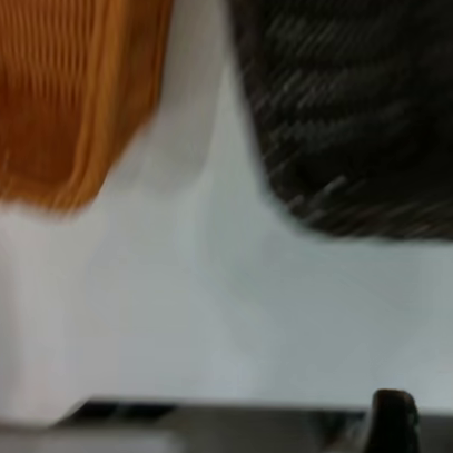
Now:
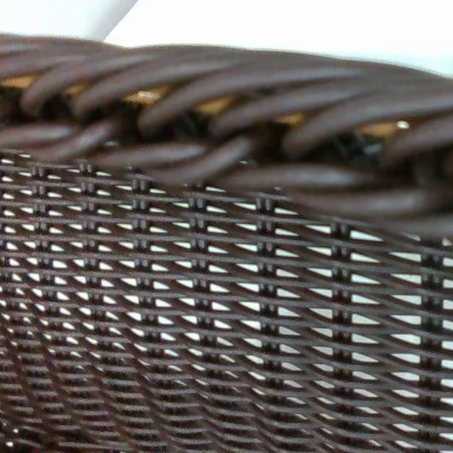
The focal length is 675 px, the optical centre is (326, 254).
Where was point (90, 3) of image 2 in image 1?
out of view
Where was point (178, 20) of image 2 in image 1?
out of view
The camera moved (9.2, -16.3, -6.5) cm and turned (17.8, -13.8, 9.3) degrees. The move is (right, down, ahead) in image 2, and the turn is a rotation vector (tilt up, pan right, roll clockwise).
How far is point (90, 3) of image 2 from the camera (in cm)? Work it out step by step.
Match in image 1: out of view, so can't triangulate
Depth ~ 45.6 cm
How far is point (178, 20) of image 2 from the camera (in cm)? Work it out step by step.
Match in image 1: out of view, so can't triangulate
Depth ~ 43.4 cm
